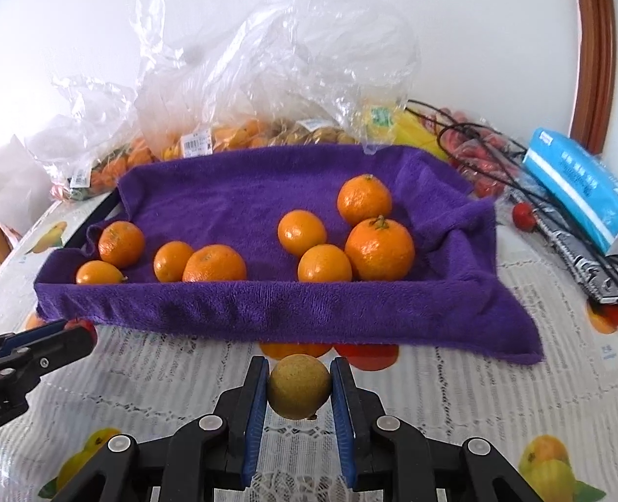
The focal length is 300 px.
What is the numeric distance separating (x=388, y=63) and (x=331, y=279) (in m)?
0.227

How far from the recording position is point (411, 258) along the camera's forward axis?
177 mm

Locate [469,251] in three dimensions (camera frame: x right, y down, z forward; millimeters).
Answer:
(98, -2, 167)

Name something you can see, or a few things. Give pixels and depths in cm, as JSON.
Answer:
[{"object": "yellow fruit", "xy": [298, 392], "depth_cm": 9.8}]

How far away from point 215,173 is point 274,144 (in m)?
0.085

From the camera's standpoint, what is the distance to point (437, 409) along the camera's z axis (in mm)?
130

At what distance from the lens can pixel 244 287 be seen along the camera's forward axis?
0.506 ft

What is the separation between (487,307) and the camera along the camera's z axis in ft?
0.468

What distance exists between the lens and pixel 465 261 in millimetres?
161

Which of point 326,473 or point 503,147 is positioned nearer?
point 326,473

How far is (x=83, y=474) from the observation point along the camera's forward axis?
0.135ft

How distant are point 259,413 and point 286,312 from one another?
0.075 meters

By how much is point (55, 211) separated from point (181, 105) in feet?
0.921

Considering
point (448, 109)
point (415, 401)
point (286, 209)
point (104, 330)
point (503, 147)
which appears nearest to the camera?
point (415, 401)

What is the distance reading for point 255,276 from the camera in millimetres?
206

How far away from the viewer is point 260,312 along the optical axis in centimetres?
15.8

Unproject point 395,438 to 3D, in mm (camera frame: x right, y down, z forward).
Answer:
(23, 48, 65)

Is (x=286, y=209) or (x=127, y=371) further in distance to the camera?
(x=286, y=209)
